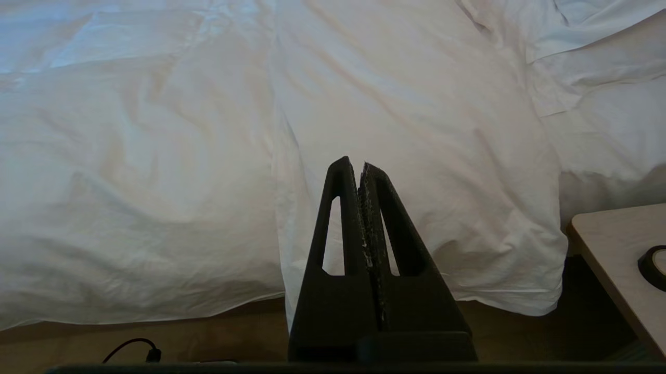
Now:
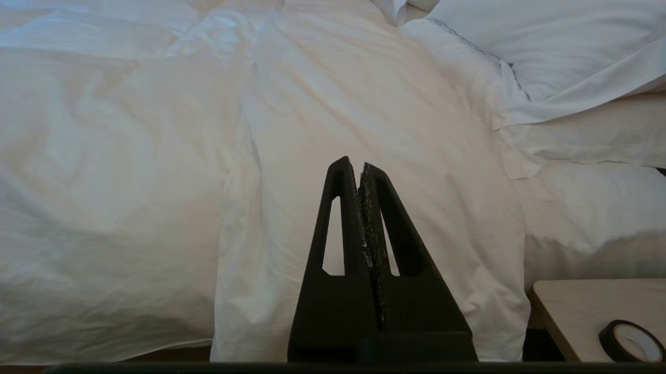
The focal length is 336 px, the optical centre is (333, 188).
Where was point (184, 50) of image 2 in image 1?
[211, 32]
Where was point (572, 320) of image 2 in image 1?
[610, 249]
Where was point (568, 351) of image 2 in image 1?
[604, 279]
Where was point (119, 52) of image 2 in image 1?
[156, 49]
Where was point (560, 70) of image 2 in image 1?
out of view
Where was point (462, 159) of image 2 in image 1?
[489, 109]
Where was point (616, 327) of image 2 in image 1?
[655, 253]
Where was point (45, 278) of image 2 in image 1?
[152, 260]
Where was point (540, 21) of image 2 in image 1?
out of view
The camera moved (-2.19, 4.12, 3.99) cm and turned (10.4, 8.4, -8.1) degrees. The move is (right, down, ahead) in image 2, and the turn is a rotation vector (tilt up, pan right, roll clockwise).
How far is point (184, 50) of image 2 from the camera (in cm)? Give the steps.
Same point in image 1: (211, 32)
Lens distortion: small
With the camera's turn undone = (211, 32) rotated by (-10.4, -8.4, 8.1) degrees = (182, 76)
Shift in y = 76 - 50 = 26 px
Pixels from centre = 76 - 188 = -112 px
Depth = (focal length × move down - pixels from centre × move ahead) / shift = (336 × 4.12 - (-112) × 3.99) / 26 = (1384.32 - (-446.88)) / 26 = 1831.2 / 26 = 70.4 cm
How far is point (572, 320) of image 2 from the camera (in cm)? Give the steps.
Same point in image 1: (610, 249)
Lens distortion: small
With the camera's turn undone = (610, 249) rotated by (-10.4, -8.4, 8.1) degrees = (534, 339)
Shift in x = 534 - 572 = -38 px
Pixels from centre = 534 - 333 = 201 px
Depth = (focal length × move right - pixels from centre × move ahead) / shift = (336 × (-2.19) - 201 × 3.99) / (-38) = (-735.84 - 801.99) / (-38) = -1537.83 / (-38) = 40.5 cm
